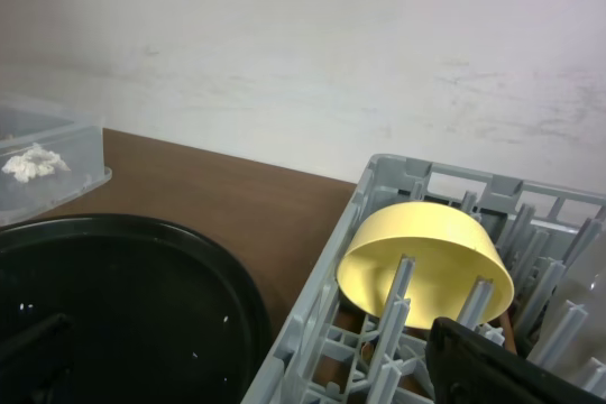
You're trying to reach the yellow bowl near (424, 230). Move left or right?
Right.
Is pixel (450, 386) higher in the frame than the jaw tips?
No.
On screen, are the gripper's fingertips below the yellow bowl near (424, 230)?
Yes.
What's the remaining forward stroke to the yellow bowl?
13.9 cm.
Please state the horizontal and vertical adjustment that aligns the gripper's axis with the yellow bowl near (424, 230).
Right 11.4 cm, then down 4.6 cm.
